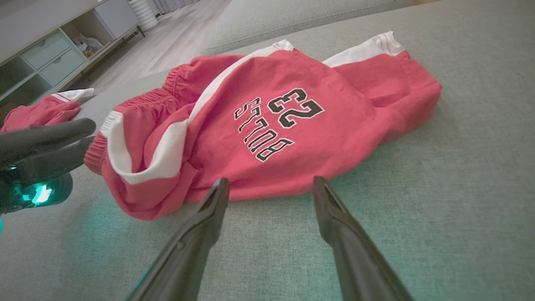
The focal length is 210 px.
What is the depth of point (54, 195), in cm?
16.6
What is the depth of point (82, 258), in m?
0.18
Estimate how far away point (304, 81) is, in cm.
16.9
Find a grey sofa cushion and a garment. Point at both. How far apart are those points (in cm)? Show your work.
Grey sofa cushion: pixel (253, 21), depth ≈ 51.7 cm
Garment: pixel (268, 118), depth ≈ 15.5 cm
Gap across the image ≈ 33.7 cm
Depth gap = 51.7 − 15.5 = 36.2 cm
Total distance = √(gap across the image² + depth gap²) = √(33.7² + 36.2²) = 49.5 cm
